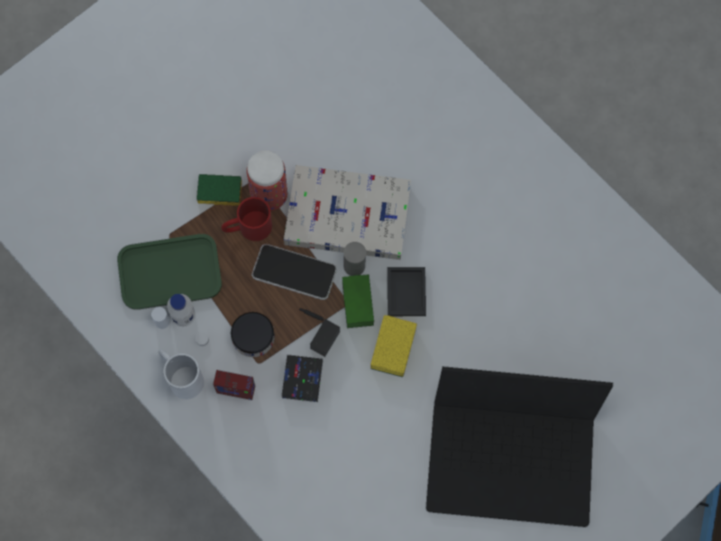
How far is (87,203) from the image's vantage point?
108.16 inches

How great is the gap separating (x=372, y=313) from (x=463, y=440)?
0.302m

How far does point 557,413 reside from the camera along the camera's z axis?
2.598 metres

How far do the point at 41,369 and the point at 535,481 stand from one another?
1437 mm

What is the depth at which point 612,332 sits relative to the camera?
2.683m

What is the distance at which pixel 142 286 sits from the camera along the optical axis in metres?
2.691

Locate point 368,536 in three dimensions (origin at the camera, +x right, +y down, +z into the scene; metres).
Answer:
(0.014, 0.500, 2.556)

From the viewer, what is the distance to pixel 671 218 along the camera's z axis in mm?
3590

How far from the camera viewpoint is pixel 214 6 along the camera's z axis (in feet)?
9.466

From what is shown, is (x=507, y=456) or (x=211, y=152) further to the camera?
(x=211, y=152)

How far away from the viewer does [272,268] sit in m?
2.701

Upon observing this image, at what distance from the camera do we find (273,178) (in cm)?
260.5

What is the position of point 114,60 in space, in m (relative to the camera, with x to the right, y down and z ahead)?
(-0.515, -0.439, 2.844)

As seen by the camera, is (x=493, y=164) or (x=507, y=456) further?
(x=493, y=164)

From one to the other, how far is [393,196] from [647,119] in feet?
3.986

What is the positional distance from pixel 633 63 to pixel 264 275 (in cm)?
150.8
